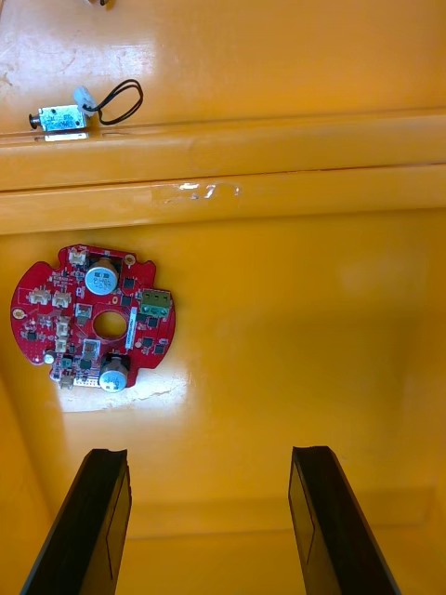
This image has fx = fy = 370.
pos of the capacitor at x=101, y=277 relative to cam, x right, y down, z forward, in inches -> (-2.2, -0.2, 7.2)
